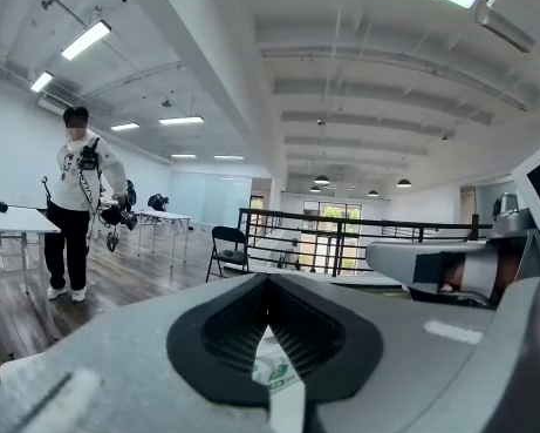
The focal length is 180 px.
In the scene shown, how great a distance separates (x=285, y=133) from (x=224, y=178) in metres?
2.454

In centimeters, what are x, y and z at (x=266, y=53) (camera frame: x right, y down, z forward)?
(-3.2, -239.2, 195.2)

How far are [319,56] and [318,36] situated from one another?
1.121 ft

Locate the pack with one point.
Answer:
(279, 373)

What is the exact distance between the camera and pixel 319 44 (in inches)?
64.84

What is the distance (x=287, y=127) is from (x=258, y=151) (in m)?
2.246

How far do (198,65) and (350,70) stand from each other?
276.8cm

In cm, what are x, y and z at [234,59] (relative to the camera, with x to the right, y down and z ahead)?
(-36.3, -162.9, 138.8)

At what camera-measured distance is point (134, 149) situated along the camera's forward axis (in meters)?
4.326

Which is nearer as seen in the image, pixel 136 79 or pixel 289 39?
pixel 289 39

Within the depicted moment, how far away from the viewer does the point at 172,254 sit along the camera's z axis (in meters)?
2.492

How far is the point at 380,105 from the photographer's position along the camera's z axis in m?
3.259

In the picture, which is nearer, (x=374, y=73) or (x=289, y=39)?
(x=289, y=39)

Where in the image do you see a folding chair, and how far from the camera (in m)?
(227,251), 2.237 m

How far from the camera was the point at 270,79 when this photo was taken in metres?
2.666

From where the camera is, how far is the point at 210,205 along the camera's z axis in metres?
5.486

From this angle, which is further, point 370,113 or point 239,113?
point 370,113

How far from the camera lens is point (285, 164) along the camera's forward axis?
18.653 ft

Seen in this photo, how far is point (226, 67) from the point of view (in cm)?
128.9
